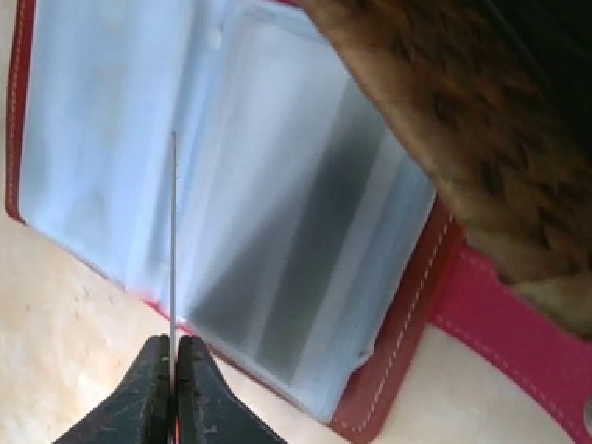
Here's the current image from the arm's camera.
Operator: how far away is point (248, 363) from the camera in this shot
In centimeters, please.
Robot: about 19.1 cm
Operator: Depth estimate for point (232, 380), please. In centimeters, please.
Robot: about 20.4 cm
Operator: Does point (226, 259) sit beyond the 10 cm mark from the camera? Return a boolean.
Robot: true
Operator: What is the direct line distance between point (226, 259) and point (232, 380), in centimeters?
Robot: about 4.2 cm
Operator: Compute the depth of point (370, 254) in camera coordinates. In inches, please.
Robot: about 6.4 in
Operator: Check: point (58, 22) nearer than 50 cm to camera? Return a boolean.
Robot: true
